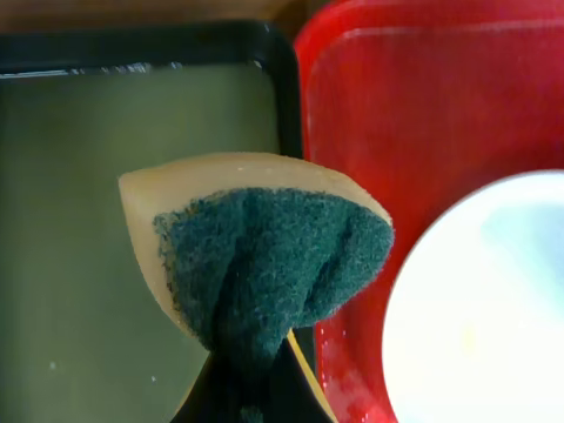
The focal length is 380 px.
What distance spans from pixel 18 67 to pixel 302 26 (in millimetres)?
160

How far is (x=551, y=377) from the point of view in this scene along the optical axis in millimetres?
239

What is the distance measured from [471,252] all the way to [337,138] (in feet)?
0.34

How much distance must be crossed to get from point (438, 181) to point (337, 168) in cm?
6.1

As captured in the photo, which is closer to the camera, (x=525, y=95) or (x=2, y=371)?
(x=2, y=371)

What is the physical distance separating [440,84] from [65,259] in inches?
9.47

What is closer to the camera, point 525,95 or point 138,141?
point 138,141

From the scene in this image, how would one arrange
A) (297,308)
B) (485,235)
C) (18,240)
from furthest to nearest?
(485,235)
(18,240)
(297,308)

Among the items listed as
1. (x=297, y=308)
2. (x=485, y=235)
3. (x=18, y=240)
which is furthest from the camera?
(x=485, y=235)

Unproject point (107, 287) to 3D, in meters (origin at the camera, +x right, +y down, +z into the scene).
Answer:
(-0.101, 0.044, 0.213)

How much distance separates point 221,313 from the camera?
0.08 m

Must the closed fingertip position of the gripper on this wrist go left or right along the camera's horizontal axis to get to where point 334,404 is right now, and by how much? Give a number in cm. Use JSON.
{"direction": "right", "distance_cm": 3.8}

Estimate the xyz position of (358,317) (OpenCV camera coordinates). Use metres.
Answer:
(0.045, 0.062, 0.227)

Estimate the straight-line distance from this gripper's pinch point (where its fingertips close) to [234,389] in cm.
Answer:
2.9

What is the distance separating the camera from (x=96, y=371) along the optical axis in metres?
0.21

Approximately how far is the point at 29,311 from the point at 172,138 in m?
0.13

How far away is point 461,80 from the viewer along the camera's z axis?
23.1 centimetres

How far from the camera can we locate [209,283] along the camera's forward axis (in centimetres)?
8.1

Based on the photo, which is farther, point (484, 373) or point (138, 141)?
point (484, 373)

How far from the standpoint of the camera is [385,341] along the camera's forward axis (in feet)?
0.73

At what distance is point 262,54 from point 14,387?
0.771ft

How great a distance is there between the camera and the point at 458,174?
232 millimetres

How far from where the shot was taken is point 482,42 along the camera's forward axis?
9.11 inches

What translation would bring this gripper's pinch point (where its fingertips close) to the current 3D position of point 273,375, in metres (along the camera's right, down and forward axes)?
(0.006, -0.004, -0.026)

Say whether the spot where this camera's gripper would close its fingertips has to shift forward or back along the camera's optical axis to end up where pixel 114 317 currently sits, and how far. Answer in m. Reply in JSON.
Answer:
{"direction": "forward", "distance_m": 0.119}

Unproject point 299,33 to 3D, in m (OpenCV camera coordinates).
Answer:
(0.009, -0.097, 0.208)

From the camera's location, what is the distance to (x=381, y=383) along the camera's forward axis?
0.23m
